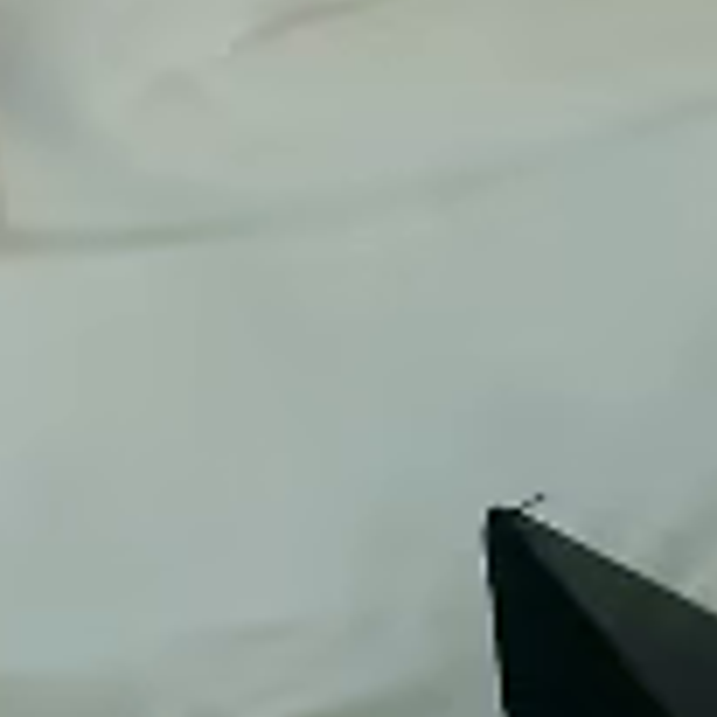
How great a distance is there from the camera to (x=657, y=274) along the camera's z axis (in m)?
0.291

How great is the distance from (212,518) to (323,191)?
66 millimetres

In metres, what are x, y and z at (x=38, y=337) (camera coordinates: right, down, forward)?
(-0.046, -0.003, 0.239)

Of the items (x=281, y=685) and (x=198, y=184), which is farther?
(x=281, y=685)

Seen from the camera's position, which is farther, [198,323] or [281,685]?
[281,685]

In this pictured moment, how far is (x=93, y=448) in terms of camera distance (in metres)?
0.259

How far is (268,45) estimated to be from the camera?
22.4cm

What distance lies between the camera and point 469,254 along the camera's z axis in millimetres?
267

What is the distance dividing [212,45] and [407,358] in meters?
0.076

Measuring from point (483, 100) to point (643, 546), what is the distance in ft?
0.416

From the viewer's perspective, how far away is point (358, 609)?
31.5cm

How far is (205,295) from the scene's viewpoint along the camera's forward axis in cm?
24.8

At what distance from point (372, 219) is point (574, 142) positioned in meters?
0.034

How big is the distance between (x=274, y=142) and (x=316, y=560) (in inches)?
3.69

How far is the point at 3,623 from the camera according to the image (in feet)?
0.900

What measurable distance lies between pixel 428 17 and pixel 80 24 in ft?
0.168

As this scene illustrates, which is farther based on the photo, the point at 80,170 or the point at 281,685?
the point at 281,685

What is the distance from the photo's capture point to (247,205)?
0.789ft

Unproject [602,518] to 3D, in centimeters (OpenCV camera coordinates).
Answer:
(4.7, 3.1, 33.0)

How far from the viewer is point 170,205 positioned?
0.768 ft

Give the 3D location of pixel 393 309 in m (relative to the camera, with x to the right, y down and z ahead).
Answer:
(0.005, -0.008, 0.268)
